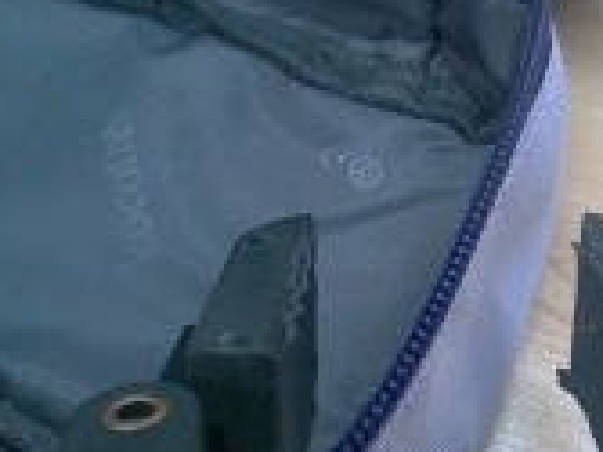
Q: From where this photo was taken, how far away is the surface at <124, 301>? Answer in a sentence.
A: In this image, the depth of the surface at <124, 301> is roughly 5.6in.
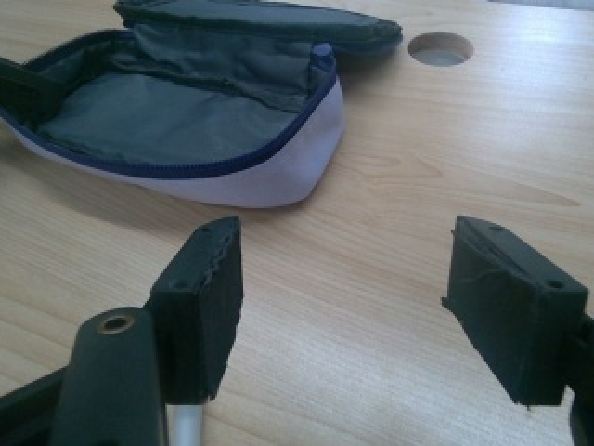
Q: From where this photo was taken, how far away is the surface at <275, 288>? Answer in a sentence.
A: In this image, the depth of the surface at <275, 288> is roughly 7.8in.
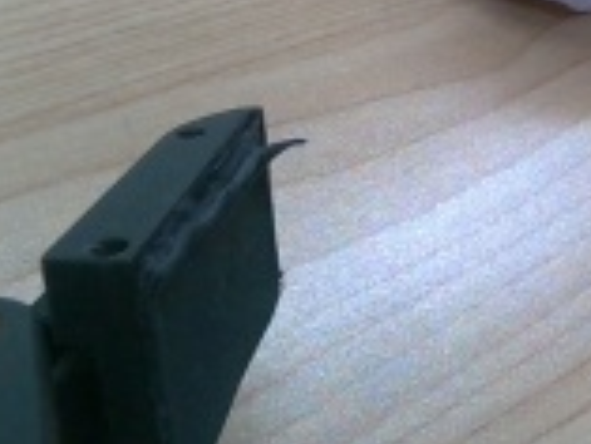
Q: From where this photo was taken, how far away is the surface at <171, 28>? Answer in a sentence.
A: In this image, the depth of the surface at <171, 28> is roughly 6.4in.
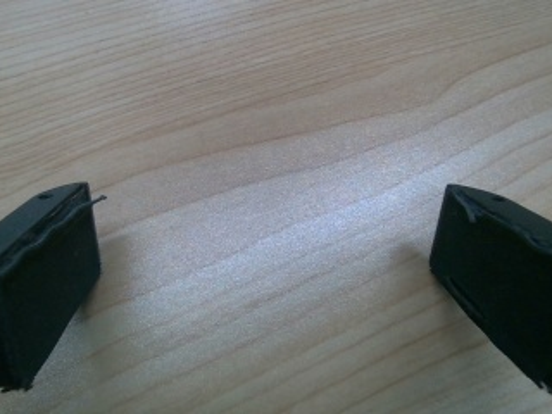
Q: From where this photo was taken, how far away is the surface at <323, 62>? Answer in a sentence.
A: In this image, the depth of the surface at <323, 62> is roughly 5.1in.
